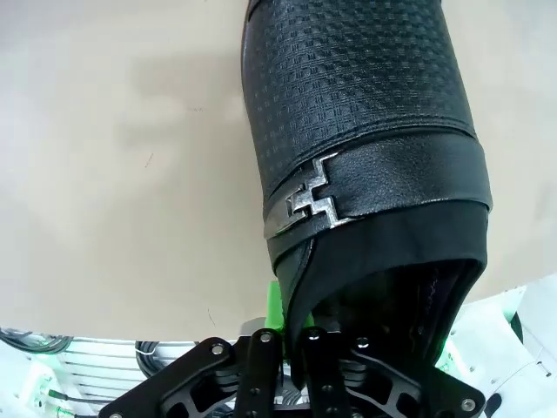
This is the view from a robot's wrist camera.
Measure pixel (148, 134) to pixel (489, 361), straight line. Give it in cm. 51.0 cm
Measure pixel (473, 325) to pixel (476, 13), straight line. Give it in cm. 45.7 cm
Measure pixel (54, 368) to pixel (294, 280), straight line. Give it in cm. 52.9 cm
What distance separates pixel (294, 280) from the camera? Give it in cm. 9.9 cm
Depth reading at pixel (489, 361)? Give it in cm. 35.6 cm
Give me the depth of pixel (473, 325). Give it in cm. 41.5 cm
Estimate how far from the lens pixel (54, 368) is. Give it in cm. 38.0 cm
In this picture, how far from the camera is pixel (148, 134)? Give it in cm. 14.7 cm
